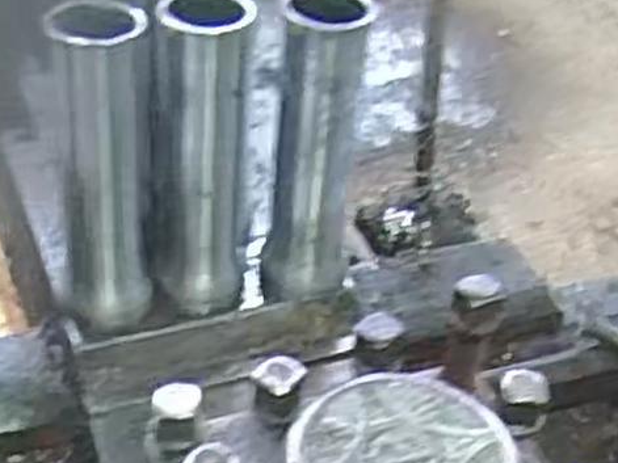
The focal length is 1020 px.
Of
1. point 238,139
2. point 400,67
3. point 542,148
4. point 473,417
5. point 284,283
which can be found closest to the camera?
point 473,417

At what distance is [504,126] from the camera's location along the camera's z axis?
242.4 cm

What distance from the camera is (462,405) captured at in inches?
14.82

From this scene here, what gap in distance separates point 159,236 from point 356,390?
257 mm

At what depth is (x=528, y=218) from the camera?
2186 millimetres

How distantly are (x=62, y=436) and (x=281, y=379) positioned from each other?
0.30 m

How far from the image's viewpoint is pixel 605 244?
220.4 centimetres

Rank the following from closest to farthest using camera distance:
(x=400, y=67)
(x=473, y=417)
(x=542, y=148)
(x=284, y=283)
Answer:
(x=473, y=417)
(x=284, y=283)
(x=542, y=148)
(x=400, y=67)

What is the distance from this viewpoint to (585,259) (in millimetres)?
2167

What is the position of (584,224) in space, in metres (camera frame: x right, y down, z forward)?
(0.587, -0.014, 2.199)

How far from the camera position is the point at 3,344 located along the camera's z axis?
668 mm

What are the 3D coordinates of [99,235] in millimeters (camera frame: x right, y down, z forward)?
(-122, 2, 590)

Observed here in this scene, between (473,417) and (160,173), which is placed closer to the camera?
(473,417)

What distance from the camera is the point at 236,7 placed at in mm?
545

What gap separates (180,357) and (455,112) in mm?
1906

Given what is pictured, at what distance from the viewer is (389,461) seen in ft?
1.17

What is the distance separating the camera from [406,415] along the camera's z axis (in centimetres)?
37.2

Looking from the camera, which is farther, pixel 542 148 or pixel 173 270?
pixel 542 148

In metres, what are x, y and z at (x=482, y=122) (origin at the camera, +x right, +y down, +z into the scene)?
(0.406, -0.256, 2.422)

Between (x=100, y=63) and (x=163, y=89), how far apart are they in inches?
1.51

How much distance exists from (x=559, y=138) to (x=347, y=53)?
6.320 feet

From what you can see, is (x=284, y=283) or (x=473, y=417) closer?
(x=473, y=417)

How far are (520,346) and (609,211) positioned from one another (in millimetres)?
1580
